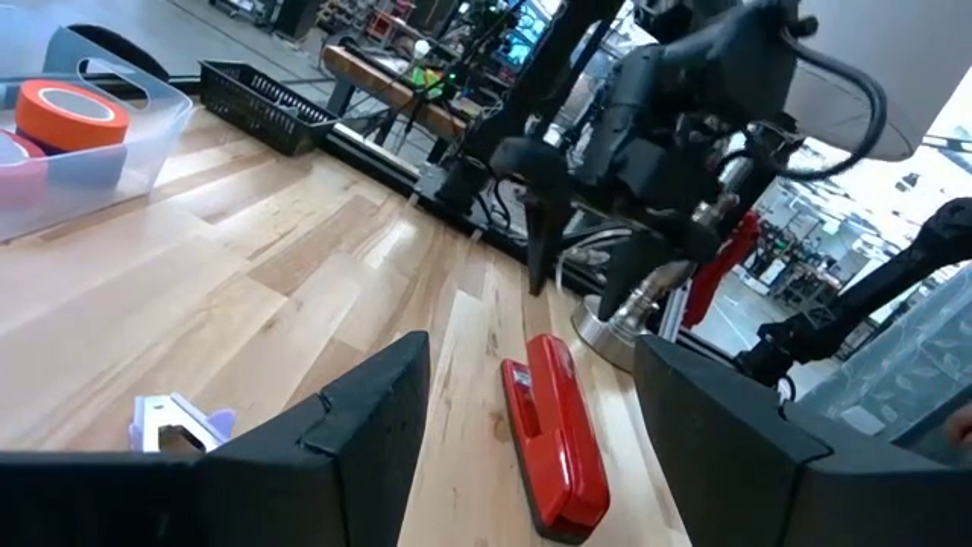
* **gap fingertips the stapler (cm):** 26.8
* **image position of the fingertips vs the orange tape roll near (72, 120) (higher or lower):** lower
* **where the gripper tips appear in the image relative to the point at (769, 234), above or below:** below
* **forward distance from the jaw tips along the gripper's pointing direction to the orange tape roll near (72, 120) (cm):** 25.9
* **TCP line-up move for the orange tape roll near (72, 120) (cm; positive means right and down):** -30.2, -4.3
